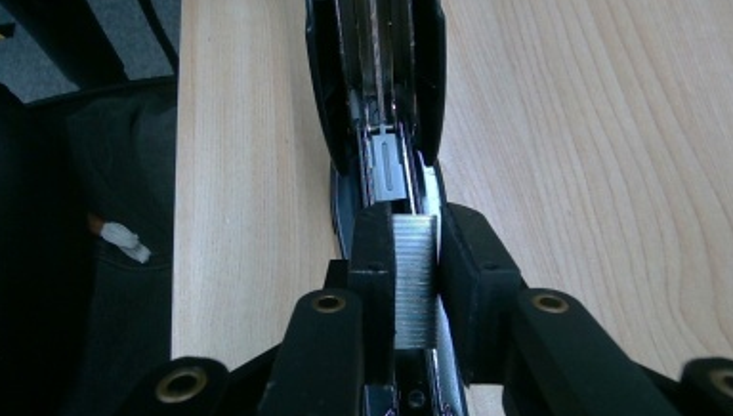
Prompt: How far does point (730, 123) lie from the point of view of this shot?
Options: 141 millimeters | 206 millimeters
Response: 206 millimeters

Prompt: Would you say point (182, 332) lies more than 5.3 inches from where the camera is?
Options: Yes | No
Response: Yes

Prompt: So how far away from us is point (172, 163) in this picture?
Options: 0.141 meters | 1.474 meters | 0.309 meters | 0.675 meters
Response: 0.309 meters

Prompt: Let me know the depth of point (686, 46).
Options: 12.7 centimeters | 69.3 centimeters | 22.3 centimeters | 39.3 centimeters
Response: 22.3 centimeters

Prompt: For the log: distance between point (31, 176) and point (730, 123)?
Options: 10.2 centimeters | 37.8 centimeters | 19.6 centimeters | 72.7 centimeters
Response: 37.8 centimeters

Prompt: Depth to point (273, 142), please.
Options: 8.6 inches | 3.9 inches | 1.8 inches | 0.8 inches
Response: 8.6 inches

